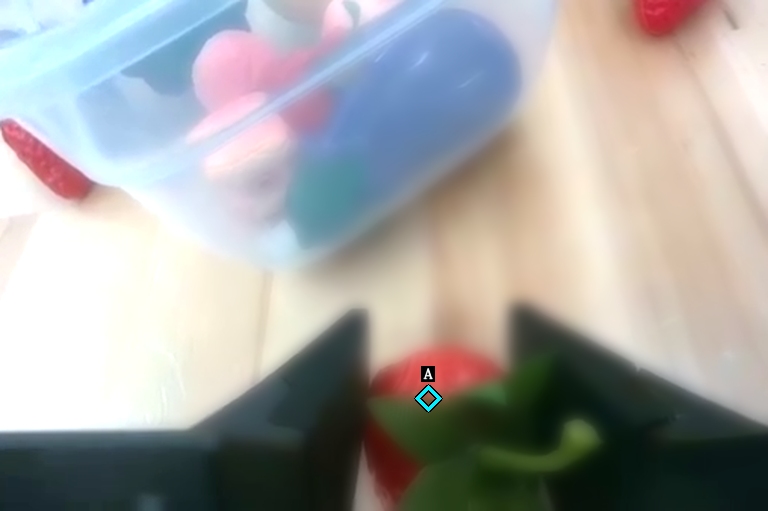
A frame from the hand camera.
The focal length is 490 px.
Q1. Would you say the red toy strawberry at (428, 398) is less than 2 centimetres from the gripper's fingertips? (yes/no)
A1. no

